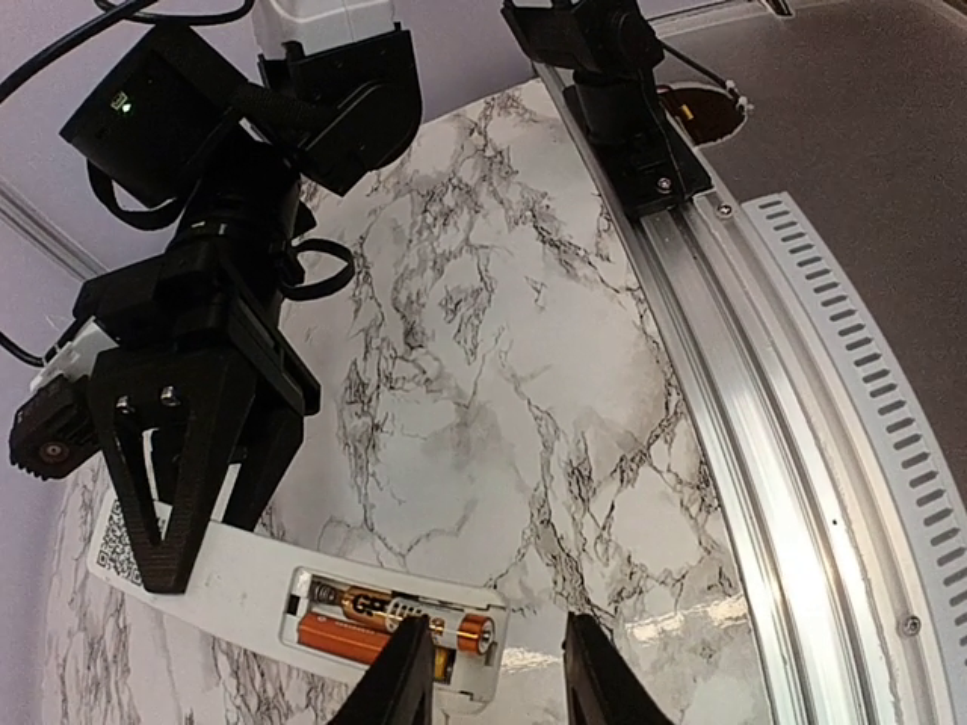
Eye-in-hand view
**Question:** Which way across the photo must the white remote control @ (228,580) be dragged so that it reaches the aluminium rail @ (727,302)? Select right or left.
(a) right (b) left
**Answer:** (a)

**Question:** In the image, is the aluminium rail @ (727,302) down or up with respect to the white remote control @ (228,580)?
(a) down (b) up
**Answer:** (b)

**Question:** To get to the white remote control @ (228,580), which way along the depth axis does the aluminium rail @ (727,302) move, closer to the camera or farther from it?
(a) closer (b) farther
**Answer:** (a)

